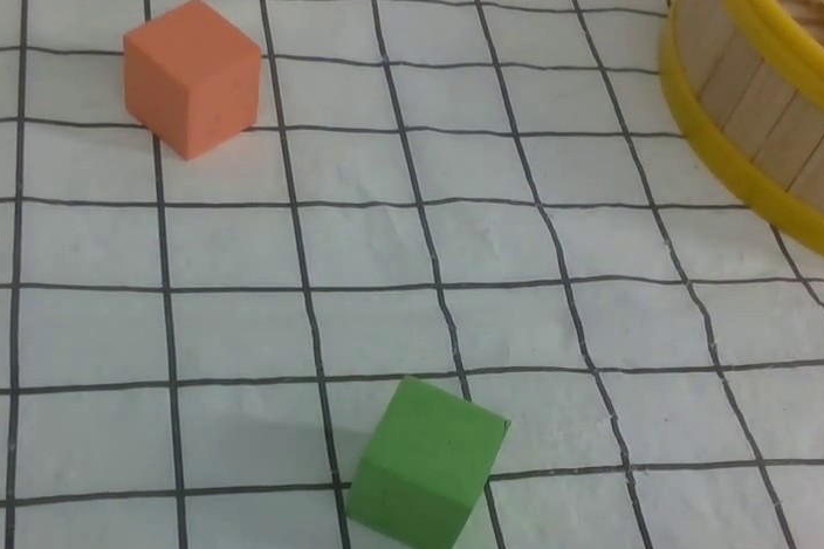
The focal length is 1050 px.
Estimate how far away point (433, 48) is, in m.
0.455
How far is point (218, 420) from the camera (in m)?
0.336
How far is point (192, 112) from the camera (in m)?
0.381
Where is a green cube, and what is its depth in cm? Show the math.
Location: (434, 444)
Edges: (393, 537), (459, 397)
Apparent size = √((459 - 393)² + (537 - 397)²) = 155 px
Real size ≈ 4.6 cm
Distance = focal length · real size / apparent size = 1050 · 4.6 / 155 = 31.2 cm
